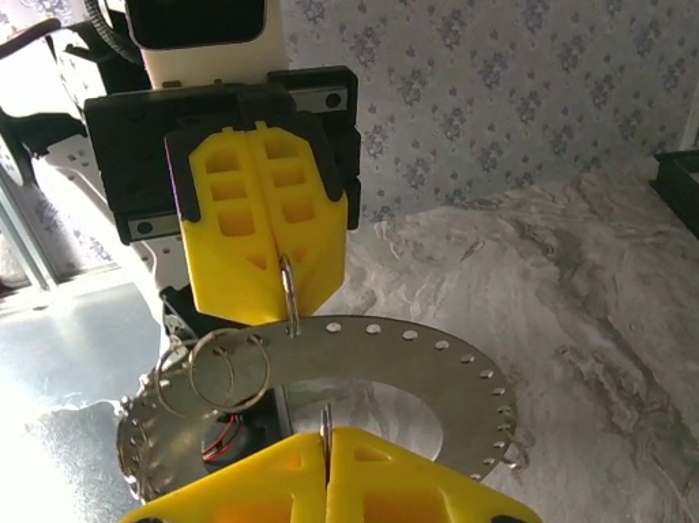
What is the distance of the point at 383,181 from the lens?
787 millimetres

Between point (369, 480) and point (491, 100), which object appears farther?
point (491, 100)

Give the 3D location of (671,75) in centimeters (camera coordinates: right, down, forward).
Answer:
(47.8, -27.7, 81.0)

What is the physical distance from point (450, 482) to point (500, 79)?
29.74 inches

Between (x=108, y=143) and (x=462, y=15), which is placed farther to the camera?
(x=462, y=15)

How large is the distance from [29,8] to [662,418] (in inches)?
29.32

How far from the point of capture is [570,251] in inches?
25.57

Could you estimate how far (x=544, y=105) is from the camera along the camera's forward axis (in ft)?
2.58

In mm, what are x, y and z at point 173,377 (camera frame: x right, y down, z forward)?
(-48, 32, 144)

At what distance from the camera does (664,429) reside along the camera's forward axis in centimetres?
44.6

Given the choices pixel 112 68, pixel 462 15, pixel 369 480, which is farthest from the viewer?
pixel 462 15

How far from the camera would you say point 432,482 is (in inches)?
2.86

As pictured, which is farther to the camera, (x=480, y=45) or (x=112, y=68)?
(x=480, y=45)

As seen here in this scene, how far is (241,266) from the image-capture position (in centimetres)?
14.6

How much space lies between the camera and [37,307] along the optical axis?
68.6cm

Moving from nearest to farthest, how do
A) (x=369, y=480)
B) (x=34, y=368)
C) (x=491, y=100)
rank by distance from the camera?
(x=369, y=480) < (x=34, y=368) < (x=491, y=100)

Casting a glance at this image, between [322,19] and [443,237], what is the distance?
1.022ft

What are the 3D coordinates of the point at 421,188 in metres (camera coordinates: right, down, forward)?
(0.108, -0.110, 0.809)

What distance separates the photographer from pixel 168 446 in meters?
0.15

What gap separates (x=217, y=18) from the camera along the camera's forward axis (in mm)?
161

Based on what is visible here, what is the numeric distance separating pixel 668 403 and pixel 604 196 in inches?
13.85

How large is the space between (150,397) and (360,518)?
0.318 feet

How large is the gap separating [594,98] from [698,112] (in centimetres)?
18.7
